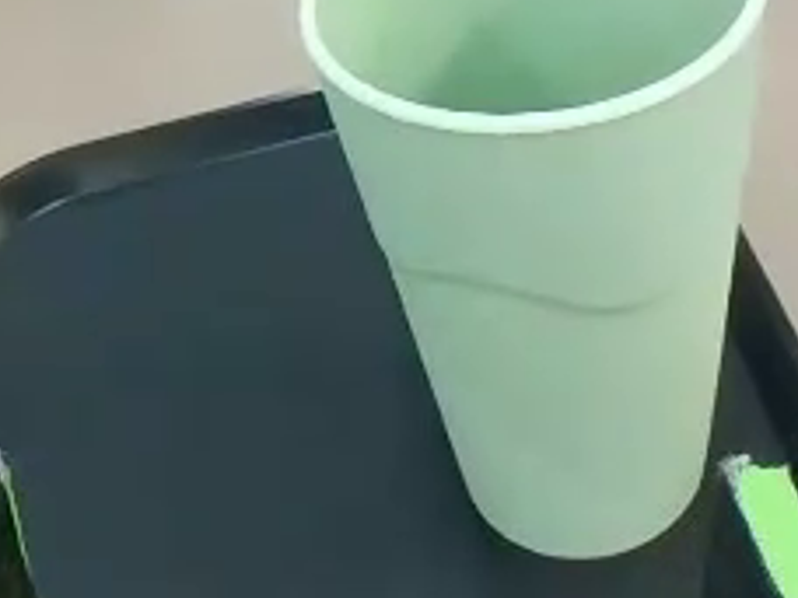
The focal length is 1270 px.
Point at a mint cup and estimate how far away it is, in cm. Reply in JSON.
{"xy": [533, 26], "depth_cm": 27.8}
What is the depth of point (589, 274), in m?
0.225
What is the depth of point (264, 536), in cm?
33.1
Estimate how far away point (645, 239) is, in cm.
22.1
